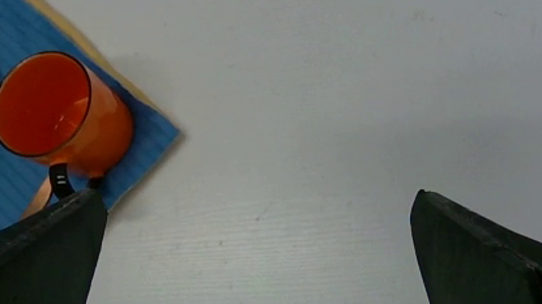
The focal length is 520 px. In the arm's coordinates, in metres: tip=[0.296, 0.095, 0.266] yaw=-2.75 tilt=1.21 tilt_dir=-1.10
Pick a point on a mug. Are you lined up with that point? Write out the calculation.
Mug: pixel (59, 118)
Spot straight below the gripper: (331, 270)
Offset right in the picture ~ -0.238 m
Offset up in the picture ~ 0.135 m
Picture right, in the arm's axes = (cos(yaw), sin(yaw)) = (cos(-2.75), sin(-2.75)) = (-0.924, -0.382)
Picture up, in the arm's axes = (-sin(yaw), cos(yaw)) = (0.382, -0.924)
Move = offset right * picture right + offset up * picture up = -0.238 * (-0.924, -0.382) + 0.135 * (0.382, -0.924) = (0.271, -0.034) m
Target = tip + move = (0.296, 0.095) + (0.271, -0.034) = (0.567, 0.061) m
Distance to move = sqrt(0.271**2 + (-0.034)**2) = 0.273 m
Lined up (within 0.02 m)? 0.273 >= 0.02, so no
